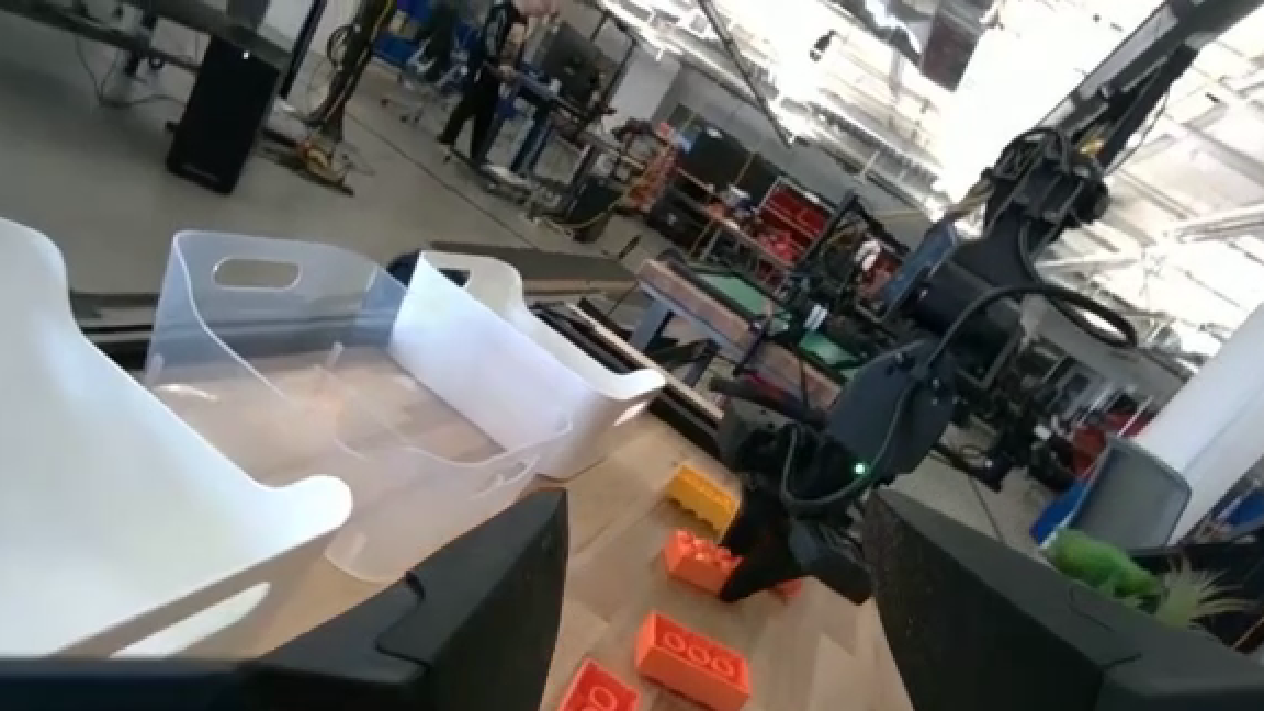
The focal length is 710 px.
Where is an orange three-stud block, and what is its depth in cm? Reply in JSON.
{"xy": [687, 661], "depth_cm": 38.4}
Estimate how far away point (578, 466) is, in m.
0.534
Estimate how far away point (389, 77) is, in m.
4.699
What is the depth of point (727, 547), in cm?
53.8
